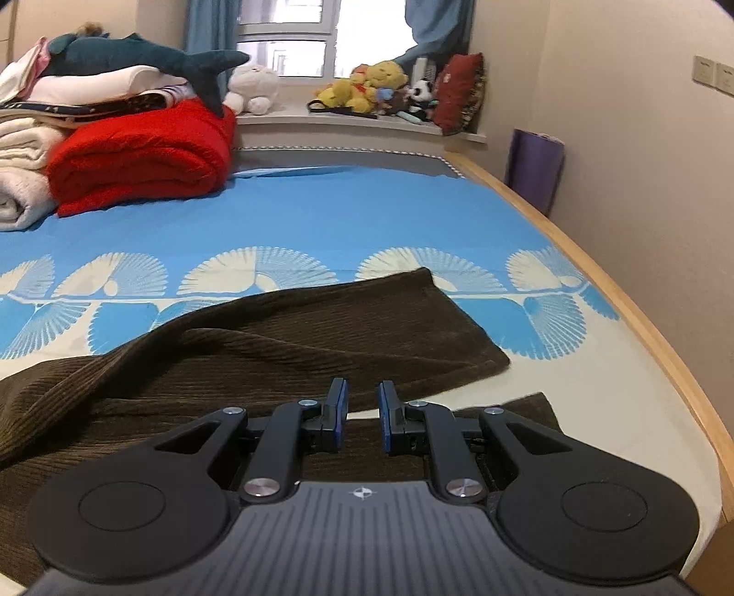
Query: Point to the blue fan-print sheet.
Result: <321, 216>
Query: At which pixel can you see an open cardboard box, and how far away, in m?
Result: I can't see the open cardboard box here.
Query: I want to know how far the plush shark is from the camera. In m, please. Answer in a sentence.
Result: It's about 0.656 m away.
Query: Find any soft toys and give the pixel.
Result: <367, 87>
